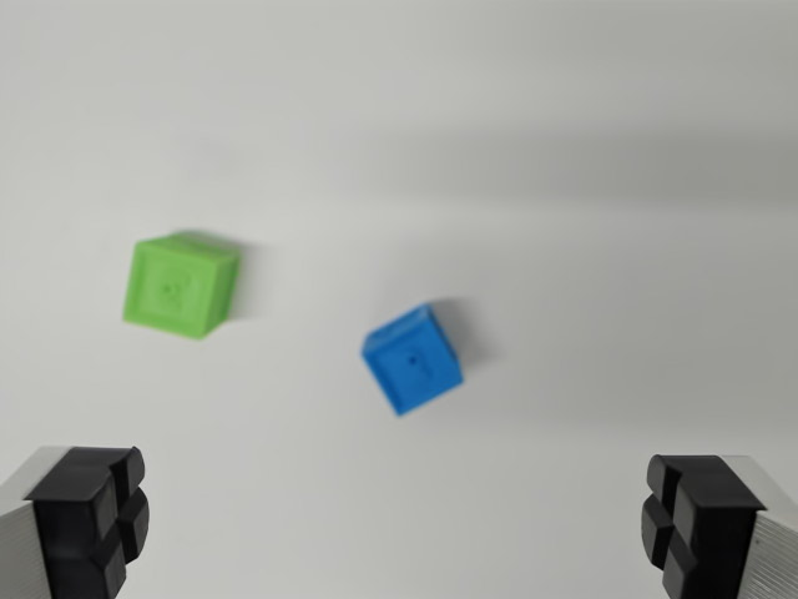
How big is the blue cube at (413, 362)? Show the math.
Physical size ≈ 6.5 cm
Edge pixels: (391, 320), (433, 399)
Size in the image = √((433 - 391)² + (399 - 320)²) = 89 px
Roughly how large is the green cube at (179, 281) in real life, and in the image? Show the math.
Physical size ≈ 7.6 cm
Edge pixels: (130, 271), (235, 294)
Size in the image = √((235 - 130)² + (294 - 271)²) = 107 px
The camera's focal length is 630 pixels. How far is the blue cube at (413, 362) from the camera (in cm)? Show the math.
Distance from the camera = focal length · physical size / size in the image = 630 · 6.5 / 89 = 46.0 cm
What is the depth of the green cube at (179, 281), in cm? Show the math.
Distance from the camera = focal length · physical size / size in the image = 630 · 7.6 / 107 = 44.7 cm
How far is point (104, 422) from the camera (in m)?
0.495
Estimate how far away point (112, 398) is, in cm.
49.1
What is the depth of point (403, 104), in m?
0.445
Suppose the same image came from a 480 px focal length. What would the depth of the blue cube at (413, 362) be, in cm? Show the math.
Distance from the camera = focal length · physical size / size in the image = 480 · 6.5 / 89 = 35.1 cm
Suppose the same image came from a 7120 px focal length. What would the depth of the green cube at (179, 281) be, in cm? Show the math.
Distance from the camera = focal length · physical size / size in the image = 7120 · 7.6 / 107 = 505.7 cm
